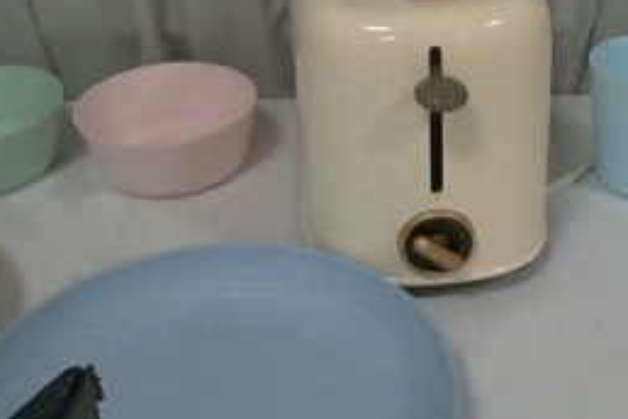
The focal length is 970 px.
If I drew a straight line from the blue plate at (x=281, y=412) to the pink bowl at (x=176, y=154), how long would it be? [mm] 207
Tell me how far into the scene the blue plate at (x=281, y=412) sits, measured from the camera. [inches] 17.6
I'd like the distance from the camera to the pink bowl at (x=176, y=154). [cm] 59.6
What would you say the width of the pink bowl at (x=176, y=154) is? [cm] 11.2
